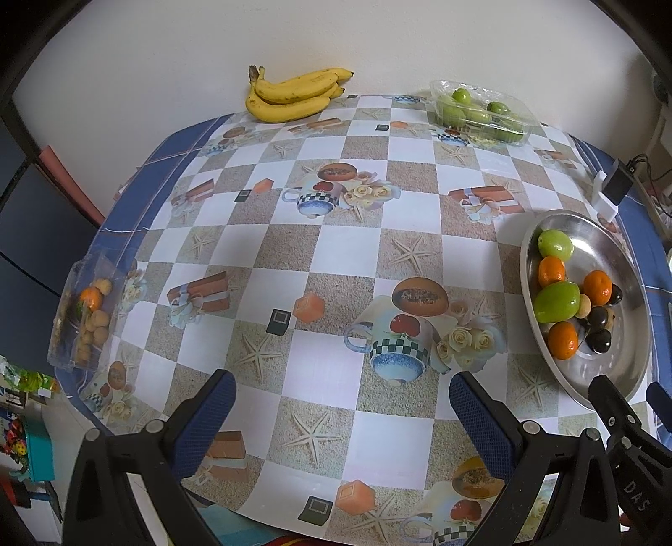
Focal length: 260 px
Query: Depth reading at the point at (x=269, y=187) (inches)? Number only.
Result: 12.7
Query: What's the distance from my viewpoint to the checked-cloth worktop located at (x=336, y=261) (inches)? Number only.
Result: 10.2
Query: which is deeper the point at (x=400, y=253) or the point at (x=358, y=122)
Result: point at (x=358, y=122)
